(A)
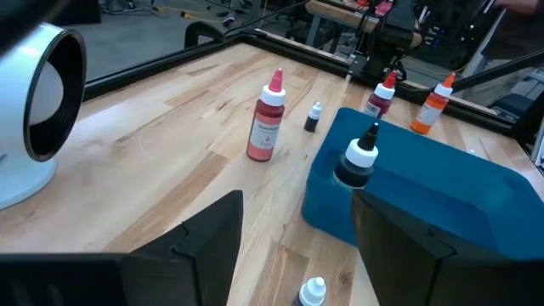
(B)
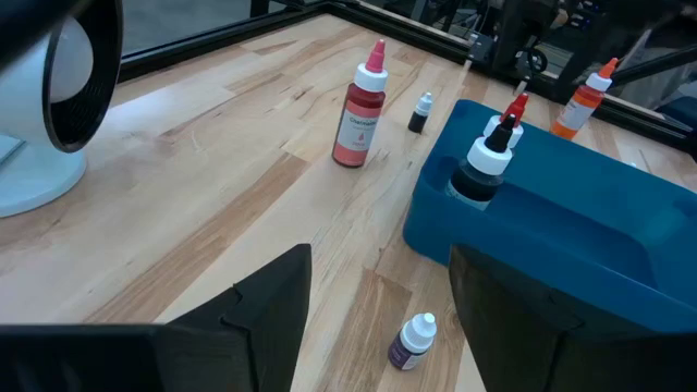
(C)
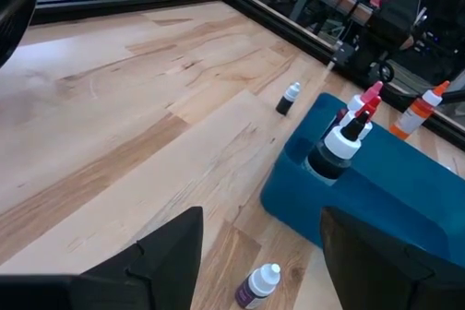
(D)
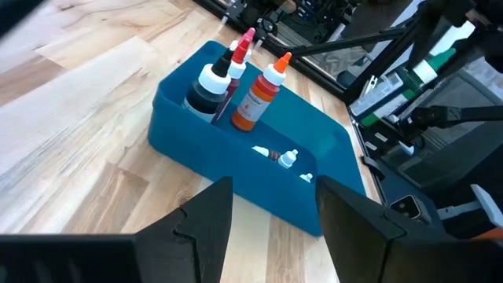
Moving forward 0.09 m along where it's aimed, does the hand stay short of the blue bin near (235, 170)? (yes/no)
Yes.

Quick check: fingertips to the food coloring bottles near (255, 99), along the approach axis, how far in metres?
Approx. 0.238 m.

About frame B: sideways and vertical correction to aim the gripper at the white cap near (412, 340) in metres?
Right: 0.024 m, down: 0.086 m.

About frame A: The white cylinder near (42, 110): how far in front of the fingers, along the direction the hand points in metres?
Approx. 0.115 m.

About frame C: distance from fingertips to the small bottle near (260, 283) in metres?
Approx. 0.105 m.

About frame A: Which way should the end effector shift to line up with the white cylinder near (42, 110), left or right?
Left.

